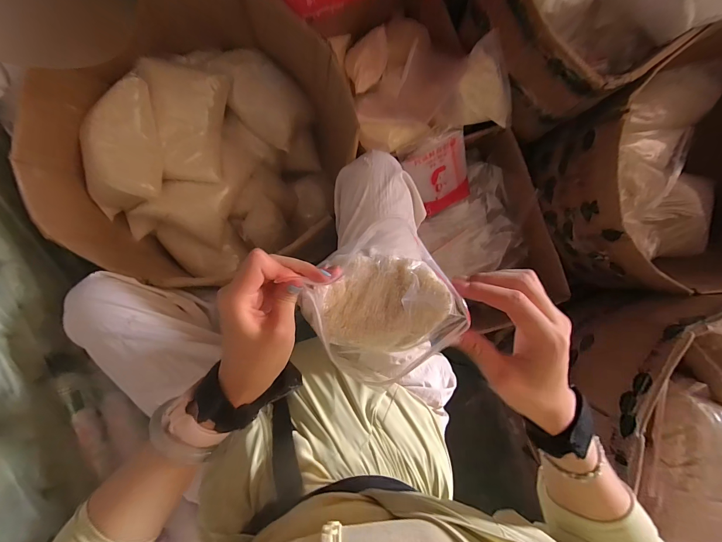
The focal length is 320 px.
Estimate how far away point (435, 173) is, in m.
0.786
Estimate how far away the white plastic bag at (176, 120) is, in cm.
75.6
